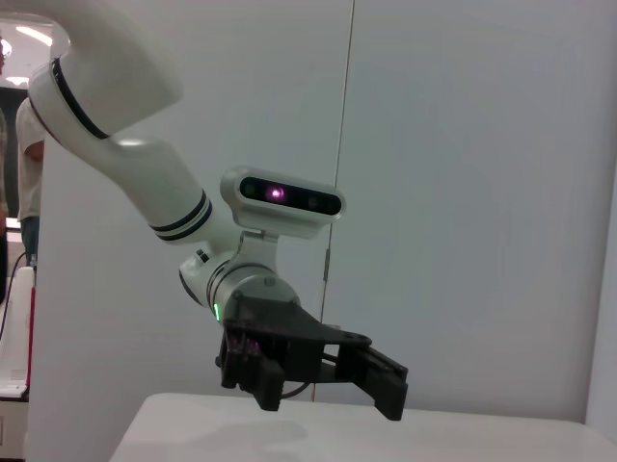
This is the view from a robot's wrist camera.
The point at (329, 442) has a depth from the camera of 625 millimetres.
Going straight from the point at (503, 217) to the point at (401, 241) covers 134 millimetres.
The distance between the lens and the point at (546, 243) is 753 millimetres.
